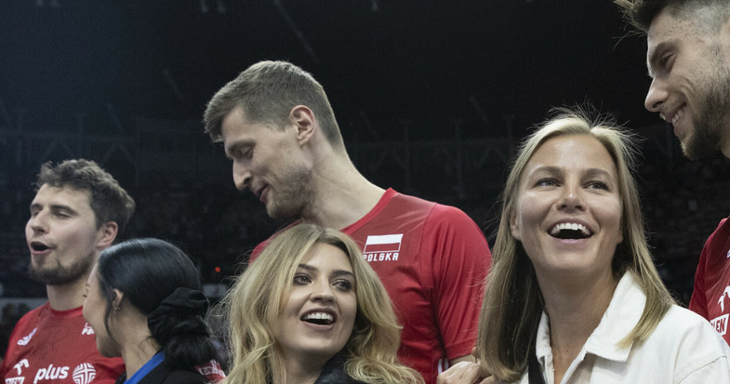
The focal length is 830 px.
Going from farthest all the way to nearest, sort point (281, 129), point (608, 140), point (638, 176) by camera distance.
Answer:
point (281, 129)
point (638, 176)
point (608, 140)

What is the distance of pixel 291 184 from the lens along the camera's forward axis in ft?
9.61

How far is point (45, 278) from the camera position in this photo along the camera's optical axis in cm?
375

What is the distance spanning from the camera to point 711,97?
5.86ft

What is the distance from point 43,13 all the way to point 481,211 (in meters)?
9.63

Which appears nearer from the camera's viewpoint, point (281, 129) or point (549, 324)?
point (549, 324)

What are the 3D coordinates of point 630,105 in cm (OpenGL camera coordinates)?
(553, 181, -1701)

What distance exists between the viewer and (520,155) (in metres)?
1.93

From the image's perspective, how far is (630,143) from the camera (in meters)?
2.05

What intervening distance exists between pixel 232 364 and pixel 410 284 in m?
0.60

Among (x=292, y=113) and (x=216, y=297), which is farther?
(x=216, y=297)

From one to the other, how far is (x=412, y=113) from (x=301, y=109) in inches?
644

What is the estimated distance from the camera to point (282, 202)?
114 inches

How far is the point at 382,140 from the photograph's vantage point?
65.8 ft

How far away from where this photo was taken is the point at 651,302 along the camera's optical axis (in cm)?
162

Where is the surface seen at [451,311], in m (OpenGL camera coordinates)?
(0.27, -0.38, -2.58)

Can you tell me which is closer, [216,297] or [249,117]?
[249,117]

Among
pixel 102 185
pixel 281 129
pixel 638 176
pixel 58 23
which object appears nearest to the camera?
pixel 638 176

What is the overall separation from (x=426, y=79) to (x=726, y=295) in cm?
1604

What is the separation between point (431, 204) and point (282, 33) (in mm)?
13790

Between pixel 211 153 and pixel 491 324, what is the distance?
19.1m

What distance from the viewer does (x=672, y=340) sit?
4.95ft

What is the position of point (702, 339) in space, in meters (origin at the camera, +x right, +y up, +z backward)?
(0.63, -0.28, -1.50)
